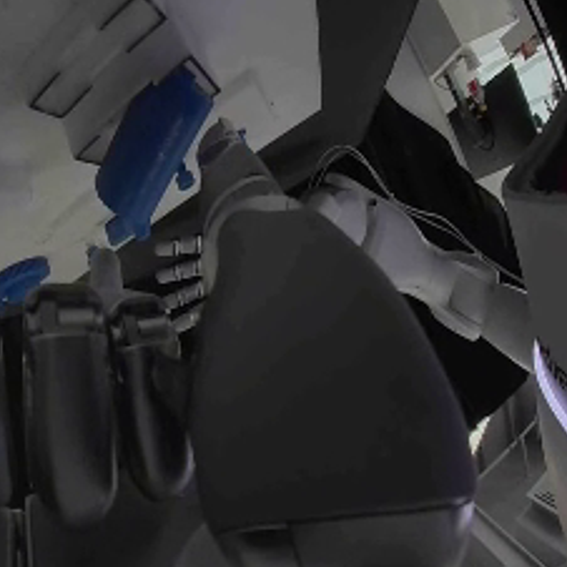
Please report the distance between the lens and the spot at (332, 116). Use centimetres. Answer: ~39.8 centimetres
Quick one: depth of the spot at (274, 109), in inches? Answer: ~10.6 inches
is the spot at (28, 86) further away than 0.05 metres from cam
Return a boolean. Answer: true
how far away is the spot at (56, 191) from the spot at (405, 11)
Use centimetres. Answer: ~29.1 centimetres
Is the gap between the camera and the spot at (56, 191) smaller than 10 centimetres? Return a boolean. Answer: false
